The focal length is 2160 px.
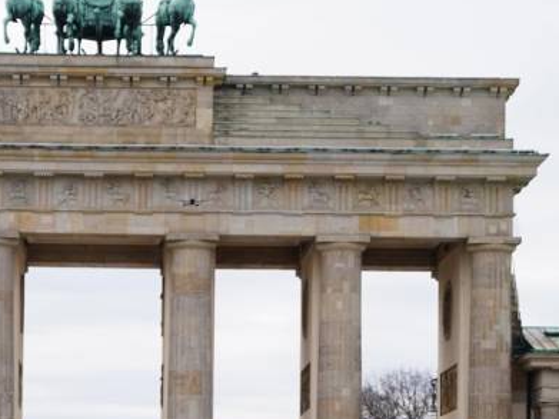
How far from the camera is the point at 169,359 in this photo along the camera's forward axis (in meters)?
64.0

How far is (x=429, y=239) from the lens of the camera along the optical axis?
211 ft

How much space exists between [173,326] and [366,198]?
680 cm

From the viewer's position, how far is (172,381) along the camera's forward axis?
2508 inches

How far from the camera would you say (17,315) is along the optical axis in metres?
65.3

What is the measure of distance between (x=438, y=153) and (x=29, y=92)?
12.1 m

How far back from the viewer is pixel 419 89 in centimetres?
6484

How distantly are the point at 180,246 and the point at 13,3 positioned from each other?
8.83 m

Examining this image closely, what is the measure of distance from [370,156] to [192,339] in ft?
24.5

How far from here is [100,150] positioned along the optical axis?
206 feet

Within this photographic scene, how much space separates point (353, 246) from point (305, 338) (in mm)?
6322

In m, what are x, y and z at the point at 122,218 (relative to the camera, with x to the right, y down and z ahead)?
(-4.60, 0.24, 63.39)

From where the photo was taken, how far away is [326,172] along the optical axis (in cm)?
6348

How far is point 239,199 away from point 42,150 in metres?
5.97

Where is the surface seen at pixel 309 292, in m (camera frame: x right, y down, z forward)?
(0.93, 2.56, 67.05)

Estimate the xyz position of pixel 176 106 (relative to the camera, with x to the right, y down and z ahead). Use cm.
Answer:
(-303, -304, 6397)

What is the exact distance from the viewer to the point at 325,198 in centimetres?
6392

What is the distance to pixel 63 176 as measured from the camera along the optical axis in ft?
207
